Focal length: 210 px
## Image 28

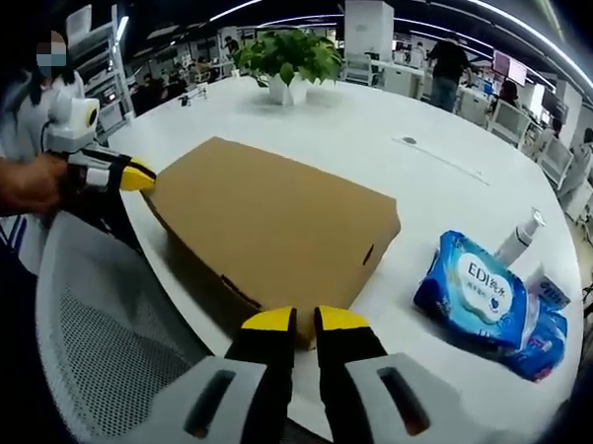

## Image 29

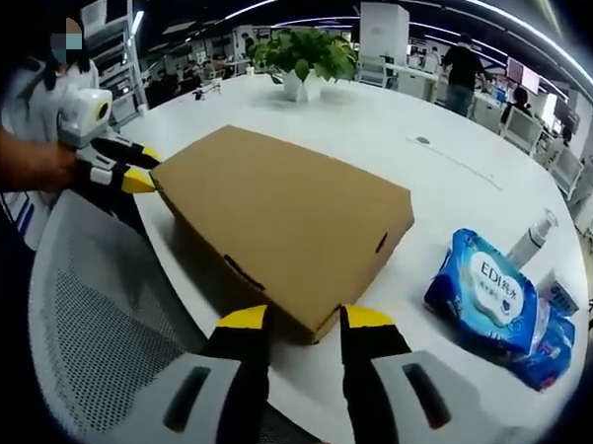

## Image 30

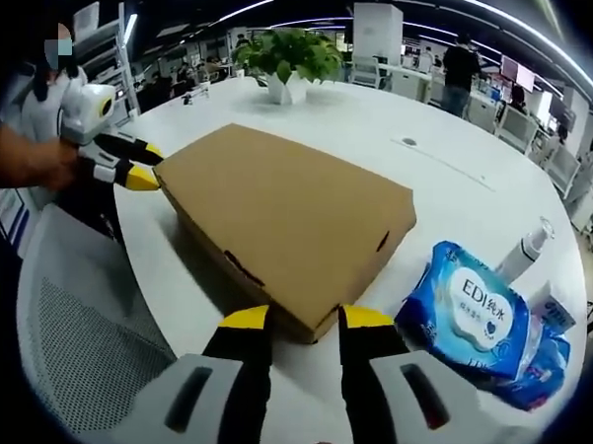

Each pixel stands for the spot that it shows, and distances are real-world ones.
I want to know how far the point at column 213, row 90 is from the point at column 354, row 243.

1472 mm

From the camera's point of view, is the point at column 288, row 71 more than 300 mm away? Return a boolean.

true

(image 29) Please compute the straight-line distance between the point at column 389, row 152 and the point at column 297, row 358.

415 mm

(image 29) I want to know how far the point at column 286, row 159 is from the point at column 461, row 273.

228 mm

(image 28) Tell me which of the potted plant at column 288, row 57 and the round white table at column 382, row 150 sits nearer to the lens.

the round white table

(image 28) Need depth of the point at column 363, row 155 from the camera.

413 mm

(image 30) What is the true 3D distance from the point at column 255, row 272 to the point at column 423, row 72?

5703 mm

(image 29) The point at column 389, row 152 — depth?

399 mm

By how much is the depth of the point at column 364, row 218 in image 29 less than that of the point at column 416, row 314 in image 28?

40 mm

